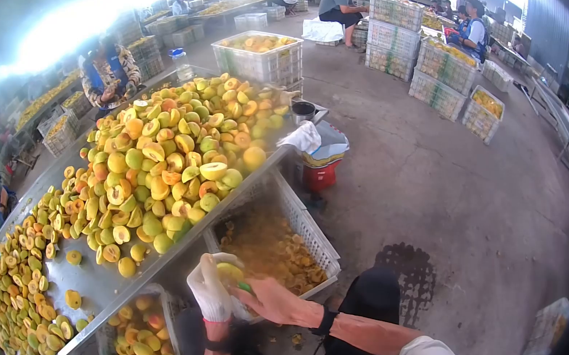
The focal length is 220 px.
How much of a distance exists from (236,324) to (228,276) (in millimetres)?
130

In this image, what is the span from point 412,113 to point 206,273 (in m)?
2.118

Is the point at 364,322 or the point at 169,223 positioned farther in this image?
the point at 169,223

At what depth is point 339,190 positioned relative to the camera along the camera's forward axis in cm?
126.0

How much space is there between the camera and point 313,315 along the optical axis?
0.339 meters

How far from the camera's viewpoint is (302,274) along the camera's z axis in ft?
2.661

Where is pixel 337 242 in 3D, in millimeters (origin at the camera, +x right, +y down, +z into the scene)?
(273, 331, 1079)

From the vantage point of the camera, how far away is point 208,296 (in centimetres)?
31.2

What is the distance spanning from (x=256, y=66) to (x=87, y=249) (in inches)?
47.09

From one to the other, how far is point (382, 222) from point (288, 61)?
1.089 m

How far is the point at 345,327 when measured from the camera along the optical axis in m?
0.310

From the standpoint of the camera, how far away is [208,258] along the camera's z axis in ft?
1.059

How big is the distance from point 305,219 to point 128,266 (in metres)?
0.626

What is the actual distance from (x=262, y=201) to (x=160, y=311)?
732 mm

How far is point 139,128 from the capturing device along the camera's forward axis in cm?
62.8

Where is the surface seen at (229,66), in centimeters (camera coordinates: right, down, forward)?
(-36.3, -75.0, 134.1)

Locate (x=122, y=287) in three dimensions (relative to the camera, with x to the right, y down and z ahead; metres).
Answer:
(-0.463, 0.336, 0.465)

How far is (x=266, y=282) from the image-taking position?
37.1 cm

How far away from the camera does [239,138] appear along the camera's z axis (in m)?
0.793
